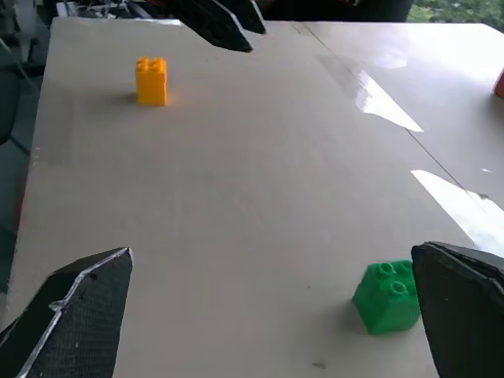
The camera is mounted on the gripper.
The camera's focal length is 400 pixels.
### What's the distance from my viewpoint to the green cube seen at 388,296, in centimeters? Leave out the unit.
23.5

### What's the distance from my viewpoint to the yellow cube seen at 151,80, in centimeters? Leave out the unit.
41.8

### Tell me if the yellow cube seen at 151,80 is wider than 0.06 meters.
No

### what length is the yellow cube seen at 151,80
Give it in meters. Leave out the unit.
0.049

